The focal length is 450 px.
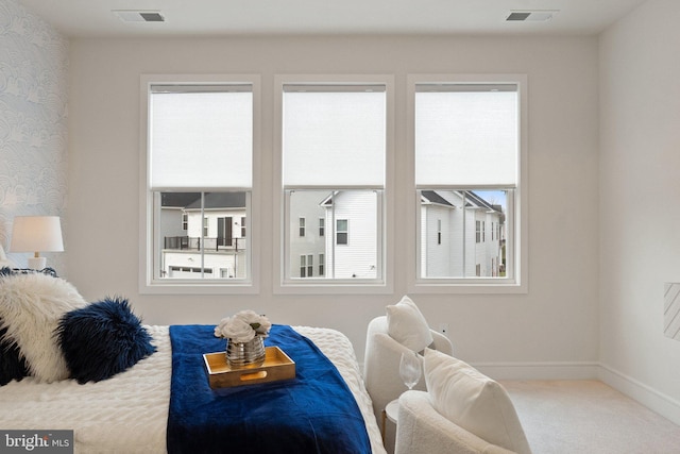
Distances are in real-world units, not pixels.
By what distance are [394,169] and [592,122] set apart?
1.74 m

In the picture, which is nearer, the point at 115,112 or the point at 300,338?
the point at 300,338

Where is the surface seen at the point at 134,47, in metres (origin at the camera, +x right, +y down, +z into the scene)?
(-1.77, -1.54, 3.90)

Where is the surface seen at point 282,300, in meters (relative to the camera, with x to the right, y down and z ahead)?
(-0.50, 0.63, 3.89)

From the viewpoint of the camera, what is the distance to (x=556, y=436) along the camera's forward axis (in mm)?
2807

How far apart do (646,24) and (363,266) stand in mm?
2807

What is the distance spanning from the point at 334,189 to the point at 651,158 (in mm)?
2385

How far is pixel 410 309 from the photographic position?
2797 mm

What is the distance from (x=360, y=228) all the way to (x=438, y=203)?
718 mm

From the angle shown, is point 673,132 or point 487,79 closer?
point 673,132

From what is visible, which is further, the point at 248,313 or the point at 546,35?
the point at 546,35

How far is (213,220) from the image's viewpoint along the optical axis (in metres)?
4.02

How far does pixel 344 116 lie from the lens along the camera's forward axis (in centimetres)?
392

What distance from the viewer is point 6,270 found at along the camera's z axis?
224 cm

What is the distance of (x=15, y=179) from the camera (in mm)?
3289

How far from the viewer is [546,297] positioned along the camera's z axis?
3.88 m

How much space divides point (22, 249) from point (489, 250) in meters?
3.57

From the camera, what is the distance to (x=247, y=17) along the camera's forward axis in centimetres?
354

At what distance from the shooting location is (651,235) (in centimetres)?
324

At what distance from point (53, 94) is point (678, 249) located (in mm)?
4782

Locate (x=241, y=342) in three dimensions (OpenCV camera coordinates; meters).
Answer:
(-0.42, 0.50, 1.95)

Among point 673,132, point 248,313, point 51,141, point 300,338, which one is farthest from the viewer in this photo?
point 51,141

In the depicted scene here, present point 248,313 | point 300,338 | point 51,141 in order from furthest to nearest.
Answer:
point 51,141 > point 300,338 > point 248,313
